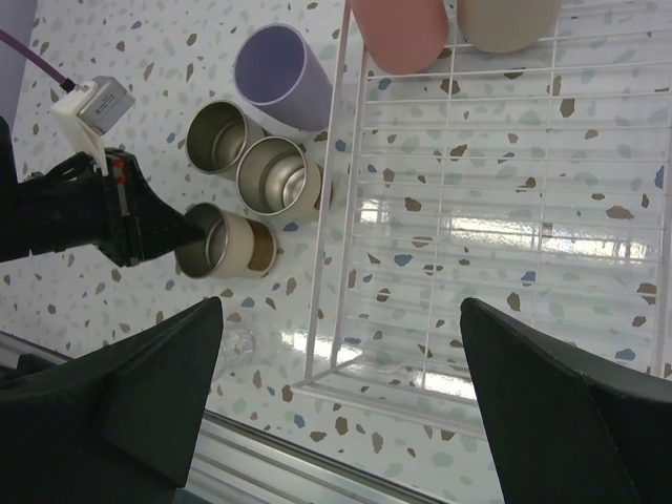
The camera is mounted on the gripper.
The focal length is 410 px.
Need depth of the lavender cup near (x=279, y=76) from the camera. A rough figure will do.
It's 0.43 metres away.

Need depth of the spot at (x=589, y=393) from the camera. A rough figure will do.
It's 0.07 metres away.

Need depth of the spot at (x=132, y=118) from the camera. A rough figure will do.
It's 0.57 metres away.

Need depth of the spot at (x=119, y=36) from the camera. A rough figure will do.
It's 0.60 metres away.

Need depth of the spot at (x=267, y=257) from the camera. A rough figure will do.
It's 0.45 metres away.

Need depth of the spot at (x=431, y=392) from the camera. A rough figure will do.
It's 0.40 metres away.

